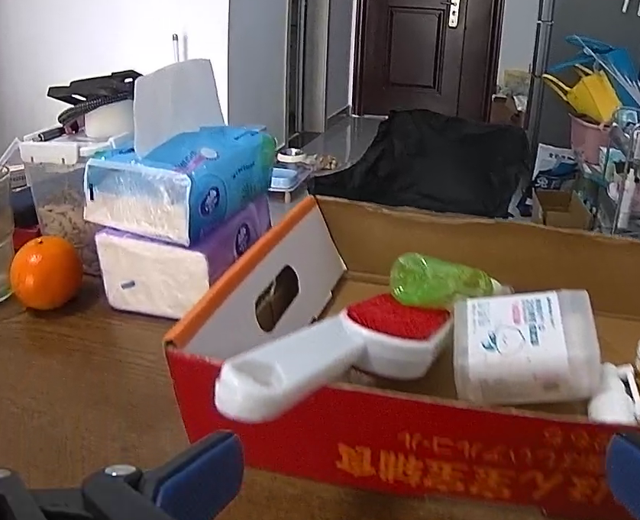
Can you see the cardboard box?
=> yes
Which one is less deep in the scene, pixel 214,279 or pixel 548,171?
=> pixel 214,279
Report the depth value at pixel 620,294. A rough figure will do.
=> 40 centimeters
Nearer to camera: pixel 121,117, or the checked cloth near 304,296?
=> not in view
